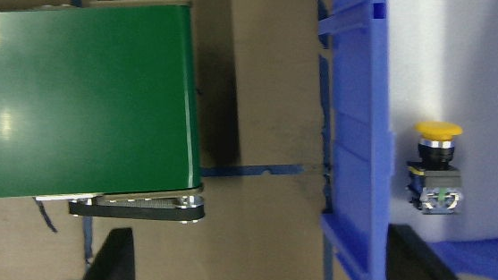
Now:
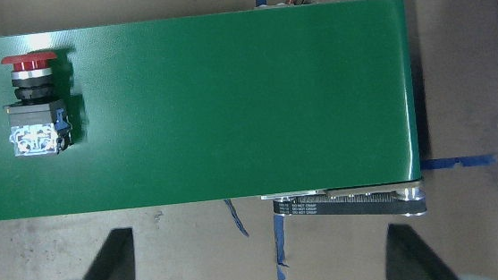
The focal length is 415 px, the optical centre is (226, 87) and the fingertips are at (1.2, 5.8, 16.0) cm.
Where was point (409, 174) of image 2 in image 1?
[185, 182]
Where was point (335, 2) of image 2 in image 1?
[115, 7]
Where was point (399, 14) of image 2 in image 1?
[183, 23]
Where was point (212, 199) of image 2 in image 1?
out of view
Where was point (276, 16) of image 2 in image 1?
[53, 18]
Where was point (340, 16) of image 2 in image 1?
[119, 22]
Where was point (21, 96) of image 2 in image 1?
out of view
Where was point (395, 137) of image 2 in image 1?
[173, 145]
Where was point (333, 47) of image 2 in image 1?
[113, 53]
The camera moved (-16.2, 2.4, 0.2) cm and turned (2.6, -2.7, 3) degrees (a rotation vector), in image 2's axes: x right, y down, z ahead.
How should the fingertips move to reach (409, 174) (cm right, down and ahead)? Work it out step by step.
Match in image 1: (185, 182)
Lens distortion: small
Without the rotation = (185, 182) rotated by (-2.6, 2.7, -3) degrees = (210, 203)
Shift in x = 210 - 409 = -199 px
Pixels from centre = 210 - 226 = -16 px
Depth = (focal length * move right - pixels from centre * move ahead) / shift = (415 * (-16.2) - (-16) * 0.2) / (-199) = (-6723 - (-3.2)) / (-199) = -6719.8 / (-199) = 33.8 cm
Right of the camera = (x - centre x) * depth / focal length = (409 - 226) * 33.8 / 415 = 14.9 cm
Down from the camera = (y - centre y) * depth / focal length = (174 - 87) * 33.8 / 415 = 7.1 cm
From the fingertips = (right, down, depth) - fingertips = (14.9, 7.1, 33.8) - (1.2, 5.8, 16.0) = (13.7, 1.3, 17.8) cm
Between the fingers? no
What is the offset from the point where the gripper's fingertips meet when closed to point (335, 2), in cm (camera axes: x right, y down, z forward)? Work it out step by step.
Match in image 1: (115, 7)
Lens distortion: small
Without the rotation = (115, 7) rotated by (-2.6, 2.7, -3) degrees = (133, 32)
Shift in x = 133 - 335 = -202 px
Pixels from centre = 133 - 226 = -93 px
Depth = (focal length * move right - pixels from centre * move ahead) / shift = (415 * (-16.2) - (-93) * 0.2) / (-202) = (-6723 - (-18.6)) / (-202) = -6704.4 / (-202) = 33.2 cm
Right of the camera = (x - centre x) * depth / focal length = (335 - 226) * 33.2 / 415 = 8.7 cm
Down from the camera = (y - centre y) * depth / focal length = (2 - 87) * 33.2 / 415 = -6.8 cm
From the fingertips = (right, down, depth) - fingertips = (8.7, -6.8, 33.2) - (1.2, 5.8, 16.0) = (7.5, -12.6, 17.2) cm
Between the fingers? no
